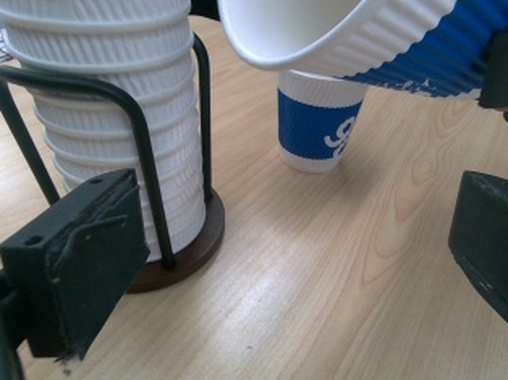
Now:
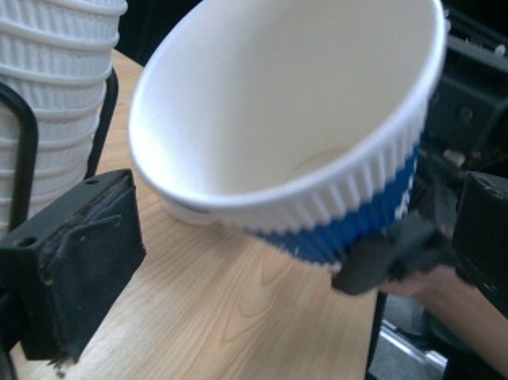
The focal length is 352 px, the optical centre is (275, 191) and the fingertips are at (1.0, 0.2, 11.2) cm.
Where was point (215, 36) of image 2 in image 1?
out of view
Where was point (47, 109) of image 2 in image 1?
[147, 94]
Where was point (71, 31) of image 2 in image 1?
[143, 12]
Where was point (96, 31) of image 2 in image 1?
[165, 4]
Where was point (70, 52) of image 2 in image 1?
[148, 34]
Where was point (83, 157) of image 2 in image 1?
[193, 131]
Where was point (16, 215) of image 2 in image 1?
[152, 195]
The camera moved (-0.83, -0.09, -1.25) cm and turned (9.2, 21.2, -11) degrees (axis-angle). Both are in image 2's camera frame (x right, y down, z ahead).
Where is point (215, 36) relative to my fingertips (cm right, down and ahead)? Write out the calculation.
Match in image 1: out of view, so can't triangulate
Estimated depth ≈ 11.6 cm
Right of the camera = (x - centre x) × depth / focal length = (215 - 275) × 11.6 / 352 = -2.0 cm
Down from the camera = (y - centre y) × depth / focal length = (36 - 191) × 11.6 / 352 = -5.1 cm
From the fingertips = (right, down, depth) - fingertips = (-2.0, -5.1, 11.6) - (1.0, 0.2, 11.2) = (-3.0, -5.3, 0.4) cm
Between the fingers? no
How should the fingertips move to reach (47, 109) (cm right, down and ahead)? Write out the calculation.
Match in image 1: (147, 94)
Lens distortion: small
Corrected for the turn = (147, 94) rotated by (-9.2, -21.2, 11) degrees = (0, 98)
Shift in x = 0 - 47 = -47 px
Pixels from centre = 0 - 275 = -275 px
Depth = (focal length × move right - pixels from centre × move ahead) / shift = (352 × (-0.83) - (-275) × (-1.25)) / (-47) = (-292.16 - 343.75) / (-47) = -635.91 / (-47) = 13.5 cm
Right of the camera = (x - centre x) × depth / focal length = (47 - 275) × 13.5 / 352 = -8.7 cm
Down from the camera = (y - centre y) × depth / focal length = (109 - 191) × 13.5 / 352 = -3.1 cm
From the fingertips = (right, down, depth) - fingertips = (-8.7, -3.1, 13.5) - (1.0, 0.2, 11.2) = (-9.7, -3.3, 2.3) cm
Between the fingers? no
